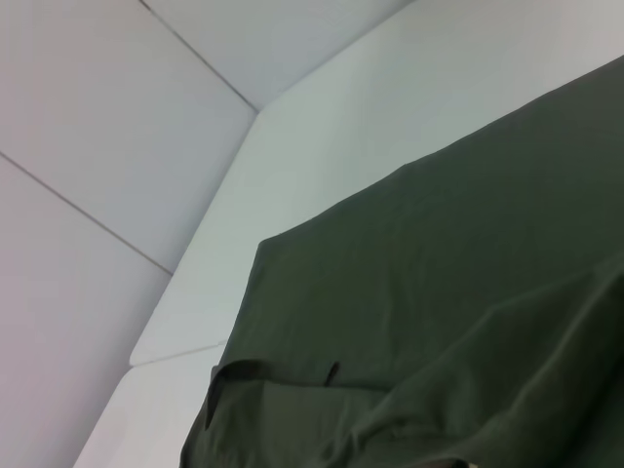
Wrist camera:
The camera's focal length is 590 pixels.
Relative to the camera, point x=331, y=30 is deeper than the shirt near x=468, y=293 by 57 centimeters.
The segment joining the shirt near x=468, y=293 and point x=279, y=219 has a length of 39 centimeters.
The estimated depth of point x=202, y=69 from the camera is 111 centimeters.
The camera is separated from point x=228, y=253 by 84 centimeters.
